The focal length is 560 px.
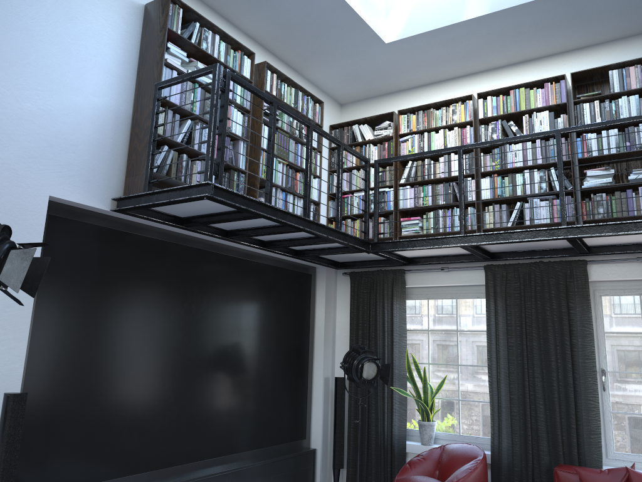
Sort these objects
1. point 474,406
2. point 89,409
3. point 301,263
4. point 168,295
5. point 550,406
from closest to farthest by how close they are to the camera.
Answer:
point 89,409, point 168,295, point 550,406, point 474,406, point 301,263

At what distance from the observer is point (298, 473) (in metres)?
5.62

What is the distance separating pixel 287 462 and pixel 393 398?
1.25 m

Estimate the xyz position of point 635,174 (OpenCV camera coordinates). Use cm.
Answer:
(275, -39, 485)

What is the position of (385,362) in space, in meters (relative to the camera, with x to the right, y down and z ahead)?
(0.68, 1.53, 5.90)

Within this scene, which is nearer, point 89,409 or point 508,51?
point 89,409

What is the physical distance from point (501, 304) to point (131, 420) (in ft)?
11.4

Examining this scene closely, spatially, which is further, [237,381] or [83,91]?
[237,381]

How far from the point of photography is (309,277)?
20.6 ft

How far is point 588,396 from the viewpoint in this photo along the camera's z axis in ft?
15.8

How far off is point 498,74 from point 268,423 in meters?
4.34

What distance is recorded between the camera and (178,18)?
441 centimetres

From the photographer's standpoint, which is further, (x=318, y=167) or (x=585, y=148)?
(x=318, y=167)

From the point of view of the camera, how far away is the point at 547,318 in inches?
201

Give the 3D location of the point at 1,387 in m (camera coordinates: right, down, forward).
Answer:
(-1.86, 0.98, 3.24)

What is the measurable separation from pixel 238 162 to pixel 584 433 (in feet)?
12.4

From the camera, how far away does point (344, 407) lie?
598cm

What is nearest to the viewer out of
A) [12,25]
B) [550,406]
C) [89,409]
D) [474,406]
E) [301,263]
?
[12,25]

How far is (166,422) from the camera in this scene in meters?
4.37

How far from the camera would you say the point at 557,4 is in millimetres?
4885

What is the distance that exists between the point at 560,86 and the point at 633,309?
2.17 meters

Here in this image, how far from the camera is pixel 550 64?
18.7 feet

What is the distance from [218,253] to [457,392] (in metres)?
2.81
